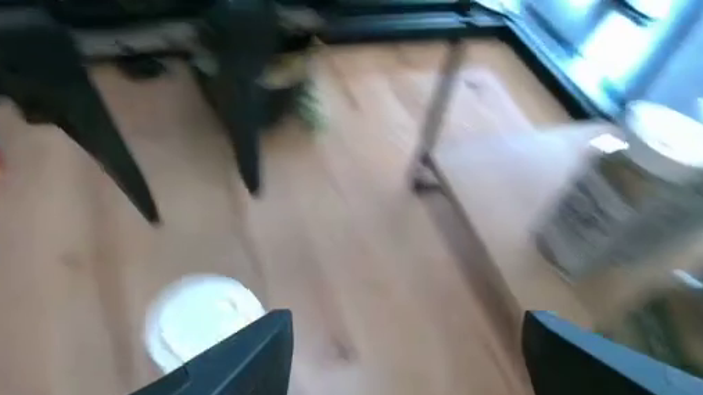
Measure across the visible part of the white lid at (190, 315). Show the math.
Actual span ≈ 4.2 cm
Endpoints: (146, 343), (242, 285)
Span in the image = √((242 - 146)² + (343 - 285)²) = 112 px
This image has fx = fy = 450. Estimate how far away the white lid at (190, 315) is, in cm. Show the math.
Depth = focal length · actual span / span in the image = 450 · 4.2 / 112 = 16.9 cm
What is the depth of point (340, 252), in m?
0.334
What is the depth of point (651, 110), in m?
0.232
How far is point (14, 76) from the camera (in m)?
0.156
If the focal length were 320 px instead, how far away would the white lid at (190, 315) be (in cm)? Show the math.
Depth = focal length · actual span / span in the image = 320 · 4.2 / 112 = 12.0 cm
